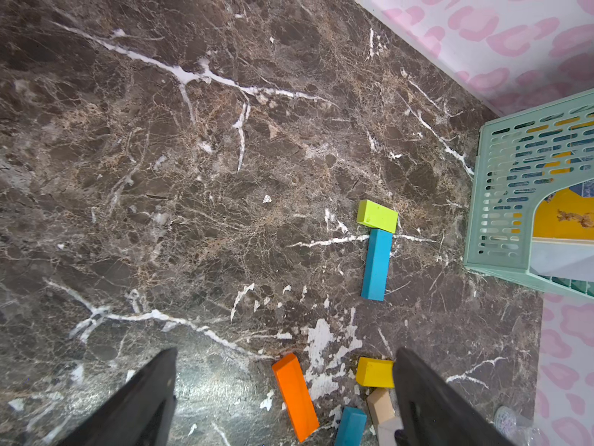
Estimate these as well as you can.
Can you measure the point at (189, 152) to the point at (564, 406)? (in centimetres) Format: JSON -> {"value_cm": 90.1}
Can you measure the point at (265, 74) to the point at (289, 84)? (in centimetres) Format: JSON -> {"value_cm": 3.1}
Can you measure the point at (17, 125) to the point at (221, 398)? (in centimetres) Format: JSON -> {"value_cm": 29.3}
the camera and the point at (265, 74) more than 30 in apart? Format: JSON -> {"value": false}
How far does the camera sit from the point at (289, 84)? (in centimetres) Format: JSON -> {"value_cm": 30.2}
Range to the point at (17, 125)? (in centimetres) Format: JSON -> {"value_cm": 18.7}
